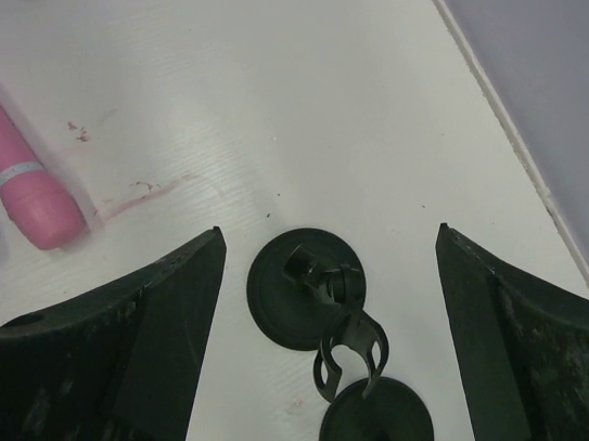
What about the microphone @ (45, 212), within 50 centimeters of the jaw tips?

yes

